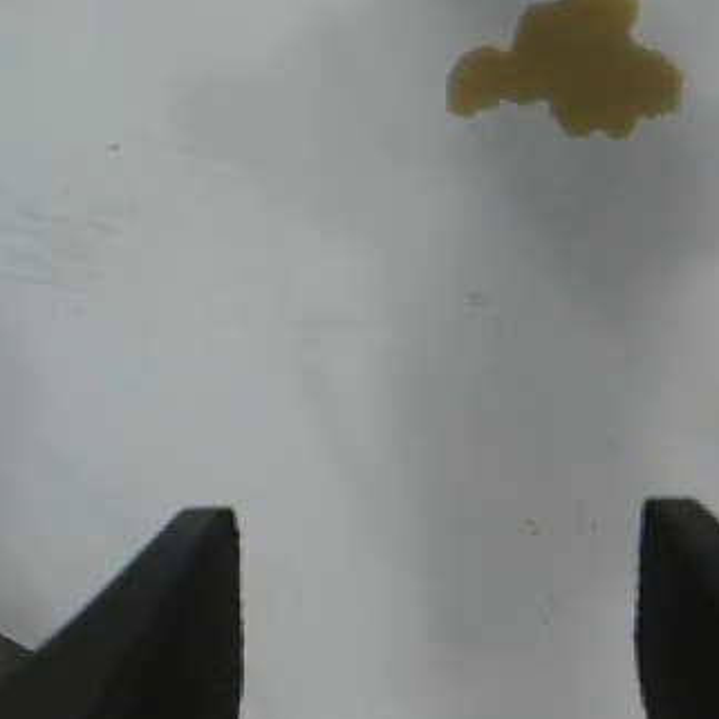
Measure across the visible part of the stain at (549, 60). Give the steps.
Actual size ≈ 3.7 cm
Opposite edges: (525, 13), (588, 134)
Size in the image = sqrt((588 - 525)^2 + (134 - 13)^2) = 136 px
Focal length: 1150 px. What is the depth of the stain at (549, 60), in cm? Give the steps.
Depth = focal length * actual size / size in the image = 1150 * 3.7 / 136 = 31.3 cm
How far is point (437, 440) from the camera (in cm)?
33.4
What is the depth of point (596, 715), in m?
0.318
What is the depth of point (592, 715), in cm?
31.8
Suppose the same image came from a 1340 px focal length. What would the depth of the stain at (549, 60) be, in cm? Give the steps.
Depth = focal length * actual size / size in the image = 1340 * 3.7 / 136 = 36.5 cm
